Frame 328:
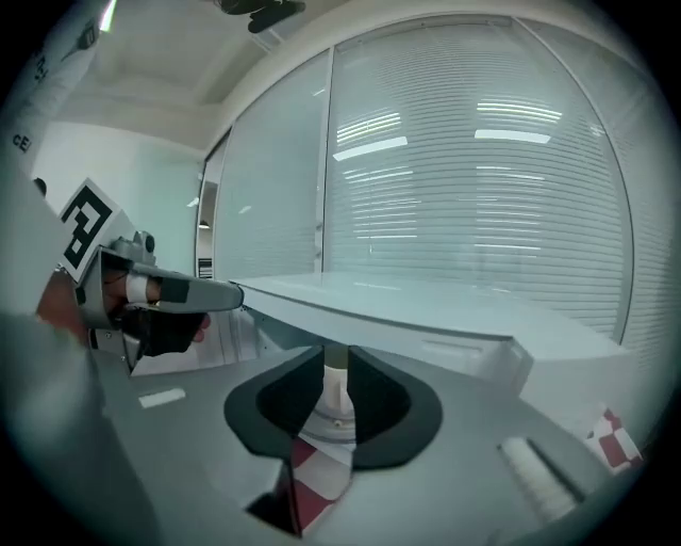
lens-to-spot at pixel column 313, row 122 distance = 60.1 centimeters.
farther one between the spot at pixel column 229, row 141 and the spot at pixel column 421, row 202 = The spot at pixel column 229, row 141.
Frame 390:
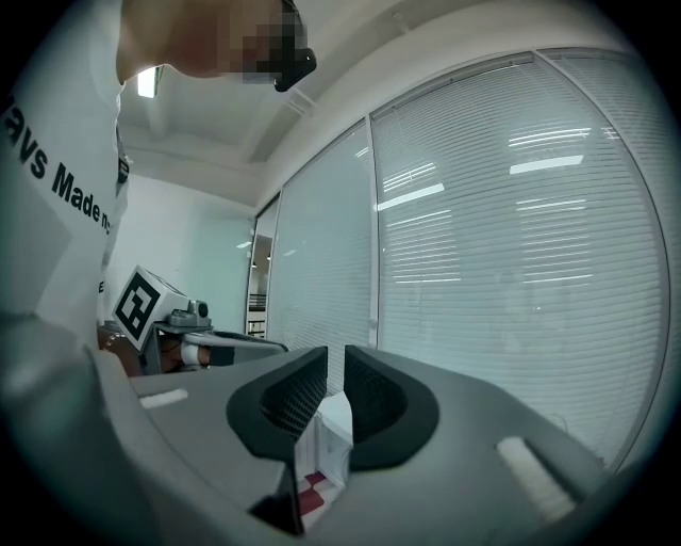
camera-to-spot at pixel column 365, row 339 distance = 67.5 centimeters.
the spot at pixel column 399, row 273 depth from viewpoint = 62.9 centimeters.
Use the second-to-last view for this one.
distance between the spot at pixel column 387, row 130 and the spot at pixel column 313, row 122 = 40.9 centimeters.
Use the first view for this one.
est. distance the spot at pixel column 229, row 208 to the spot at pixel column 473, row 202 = 147.3 centimeters.
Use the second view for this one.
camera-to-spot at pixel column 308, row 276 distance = 107.5 centimeters.
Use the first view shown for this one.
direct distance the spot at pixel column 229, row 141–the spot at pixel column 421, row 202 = 194.4 centimeters.
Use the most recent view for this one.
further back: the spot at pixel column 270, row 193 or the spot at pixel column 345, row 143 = The spot at pixel column 270, row 193.
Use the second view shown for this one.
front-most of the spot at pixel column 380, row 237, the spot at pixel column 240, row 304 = The spot at pixel column 380, row 237.
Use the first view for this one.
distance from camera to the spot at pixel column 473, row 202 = 33.7 centimeters.
